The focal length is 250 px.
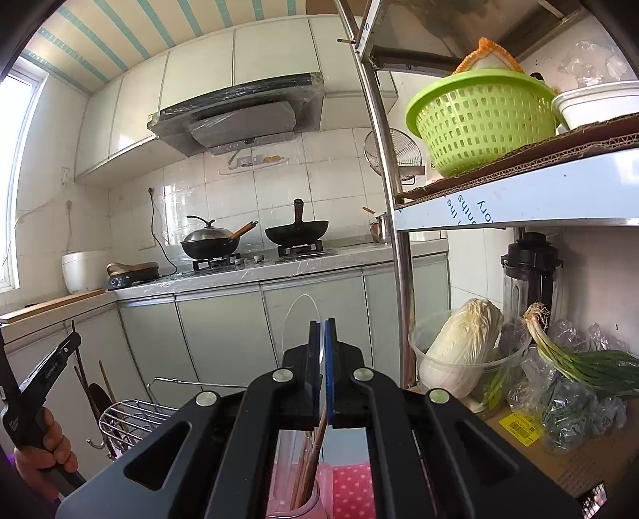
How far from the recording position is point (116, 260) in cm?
140.1

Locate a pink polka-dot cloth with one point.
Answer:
[353,492]

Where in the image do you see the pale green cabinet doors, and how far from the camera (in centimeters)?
(223, 330), 92.6 centimeters

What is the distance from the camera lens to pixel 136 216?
1392mm

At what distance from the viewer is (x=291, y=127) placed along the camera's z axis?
4.343ft

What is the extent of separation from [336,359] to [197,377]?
44.69 inches

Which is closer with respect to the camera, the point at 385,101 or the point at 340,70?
the point at 340,70

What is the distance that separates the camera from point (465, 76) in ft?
0.46

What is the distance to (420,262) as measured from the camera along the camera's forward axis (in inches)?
37.01

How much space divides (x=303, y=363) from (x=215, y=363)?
1.04 metres

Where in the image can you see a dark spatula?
(99, 402)

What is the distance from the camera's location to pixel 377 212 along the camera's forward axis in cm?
147.6

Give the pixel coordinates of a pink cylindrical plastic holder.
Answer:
(305,501)

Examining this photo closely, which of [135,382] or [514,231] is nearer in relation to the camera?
[514,231]

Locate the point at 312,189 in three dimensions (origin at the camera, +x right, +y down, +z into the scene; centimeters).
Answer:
(-5.1, -44.5, 144.9)

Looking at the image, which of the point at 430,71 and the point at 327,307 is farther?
the point at 327,307

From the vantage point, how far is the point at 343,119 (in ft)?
4.25

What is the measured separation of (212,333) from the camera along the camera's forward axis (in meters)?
0.92

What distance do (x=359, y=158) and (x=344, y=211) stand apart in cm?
36.5

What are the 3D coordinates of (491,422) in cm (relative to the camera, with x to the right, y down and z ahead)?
(29.9, 27.9, 28.3)

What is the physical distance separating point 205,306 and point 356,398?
3.209 feet

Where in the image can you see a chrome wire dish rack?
[131, 415]
